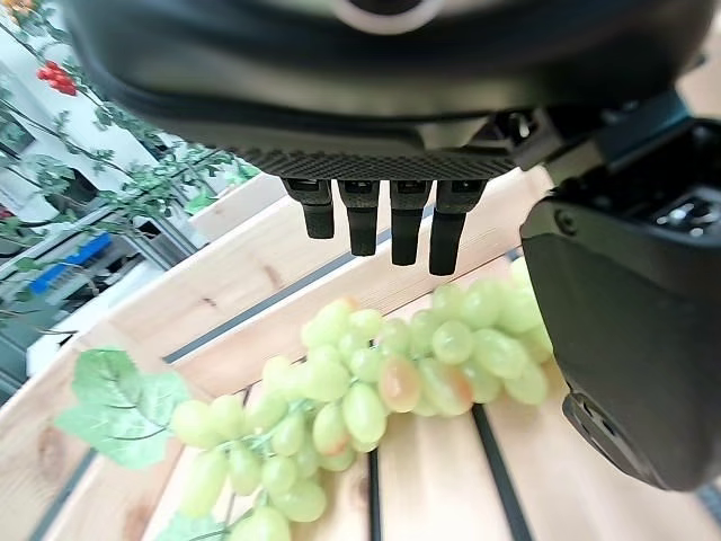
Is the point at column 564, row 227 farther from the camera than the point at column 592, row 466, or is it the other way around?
the point at column 592, row 466

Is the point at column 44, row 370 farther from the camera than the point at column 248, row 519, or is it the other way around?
the point at column 44, row 370

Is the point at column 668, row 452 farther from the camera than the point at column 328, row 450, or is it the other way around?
the point at column 328, row 450

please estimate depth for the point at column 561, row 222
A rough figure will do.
6 centimeters

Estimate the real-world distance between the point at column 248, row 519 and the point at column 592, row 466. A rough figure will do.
17 centimeters

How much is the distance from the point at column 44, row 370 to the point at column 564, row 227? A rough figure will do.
34 centimeters

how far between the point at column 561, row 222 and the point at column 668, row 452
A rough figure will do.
5 centimeters

